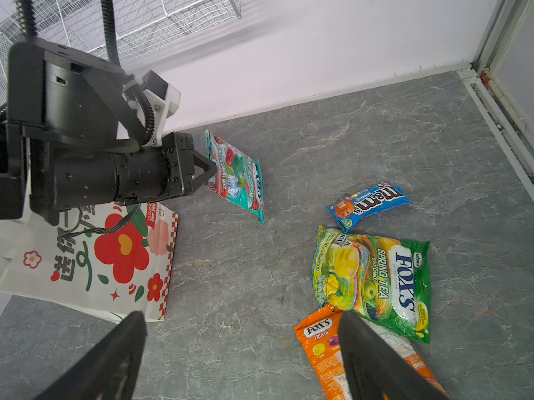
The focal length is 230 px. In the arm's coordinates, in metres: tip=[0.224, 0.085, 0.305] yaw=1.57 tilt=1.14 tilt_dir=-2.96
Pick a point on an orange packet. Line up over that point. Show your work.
Orange packet: at (317, 330)
Going straight down, the gripper lands at: (312, 357)
Offset right in the picture ~ 0.012 m
Offset up in the picture ~ 0.028 m
Picture right, in the arm's axes = (cos(yaw), sin(yaw)) = (cos(1.57), sin(1.57)) = (0.001, 1.000)
Picture up, in the arm's axes = (-sin(yaw), cos(yaw)) = (-1.000, 0.001)
Move = offset right * picture right + offset up * picture up = 0.012 * (0.001, 1.000) + 0.028 * (-1.000, 0.001) = (-0.028, 0.012) m
New position = tip + move = (0.224, 0.085) + (-0.028, 0.012) = (0.196, 0.097) m
Distance to move = sqrt((-0.028)**2 + 0.012**2) = 0.030 m
Lined up to begin with (within 0.02 m)? 0.030 >= 0.02, so no
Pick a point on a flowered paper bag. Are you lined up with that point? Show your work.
Flowered paper bag: at (108, 273)
Going straight down, the gripper lands at: (312, 357)
Offset right in the picture ~ -0.261 m
Offset up in the picture ~ 0.097 m
Picture right, in the arm's axes = (cos(yaw), sin(yaw)) = (cos(1.57), sin(1.57)) = (0.001, 1.000)
Picture up, in the arm's axes = (-sin(yaw), cos(yaw)) = (-1.000, 0.001)
Move = offset right * picture right + offset up * picture up = -0.261 * (0.001, 1.000) + 0.097 * (-1.000, 0.001) = (-0.097, -0.261) m
New position = tip + move = (0.224, 0.085) + (-0.097, -0.261) = (0.127, -0.176) m
Distance to move = sqrt((-0.097)**2 + (-0.261)**2) = 0.278 m
Lined up (within 0.02 m)? 0.278 >= 0.02, so no
